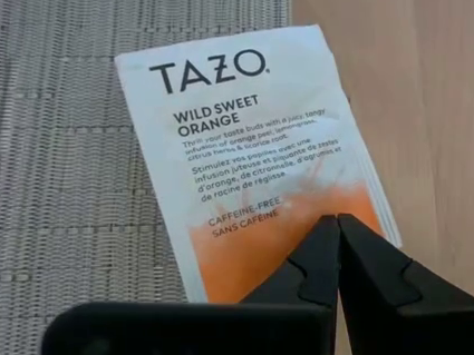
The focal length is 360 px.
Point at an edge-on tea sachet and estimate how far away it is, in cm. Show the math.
Location: (259, 164)
Edges: (153, 186), (355, 123)
Apparent size = √((355 - 153)² + (186 - 123)²) = 212 px
Real size ≈ 6.4 cm
Depth = focal length × real size / apparent size = 360 × 6.4 / 212 = 10.9 cm
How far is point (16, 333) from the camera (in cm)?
9.1
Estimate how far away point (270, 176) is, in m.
0.107
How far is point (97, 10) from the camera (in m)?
0.109
